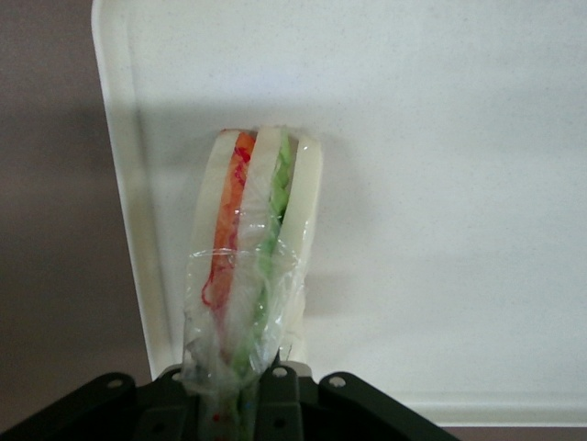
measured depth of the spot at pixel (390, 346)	0.23 metres
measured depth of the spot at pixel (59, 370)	0.24 metres
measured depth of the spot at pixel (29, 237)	0.20 metres
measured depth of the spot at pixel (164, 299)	0.21 metres
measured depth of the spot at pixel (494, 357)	0.23 metres
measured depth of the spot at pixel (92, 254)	0.21 metres
